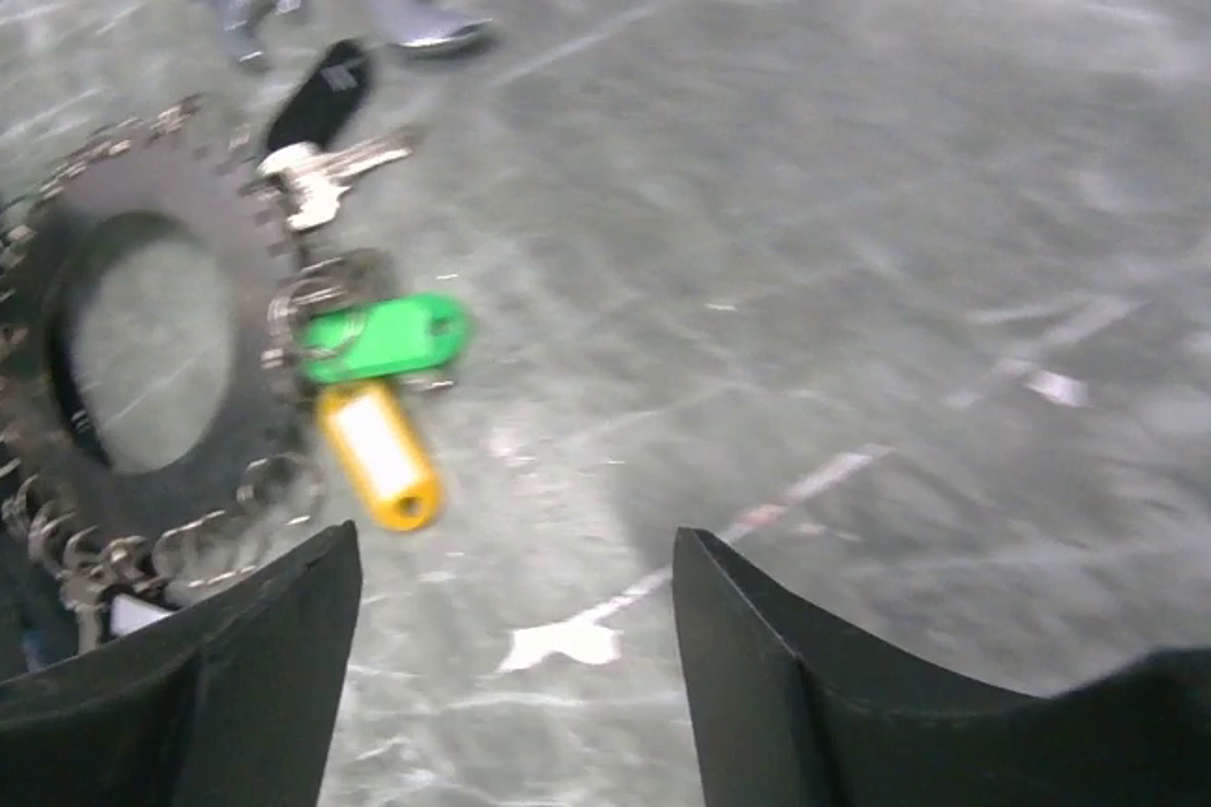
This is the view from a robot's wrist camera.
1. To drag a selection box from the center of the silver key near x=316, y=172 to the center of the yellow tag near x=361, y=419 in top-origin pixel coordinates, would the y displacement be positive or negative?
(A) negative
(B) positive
B
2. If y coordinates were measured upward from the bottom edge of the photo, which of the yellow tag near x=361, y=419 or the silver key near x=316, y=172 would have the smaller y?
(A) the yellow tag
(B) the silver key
A
